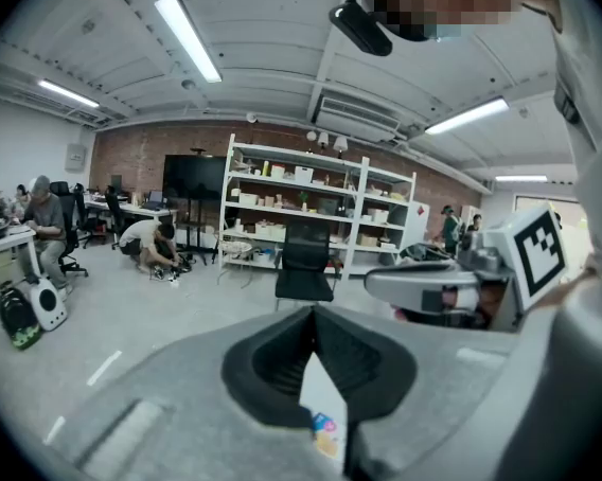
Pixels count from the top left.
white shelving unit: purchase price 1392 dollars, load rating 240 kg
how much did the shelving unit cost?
1392 dollars
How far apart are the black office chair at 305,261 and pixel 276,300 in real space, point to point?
0.70 metres
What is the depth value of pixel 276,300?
2.03 metres
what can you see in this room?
there are white shelves full of stuff, office chairs, desks, a big dark screen, a few people and some robot gripper parts.
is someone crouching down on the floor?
yes, over on the left
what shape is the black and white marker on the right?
it's a square.
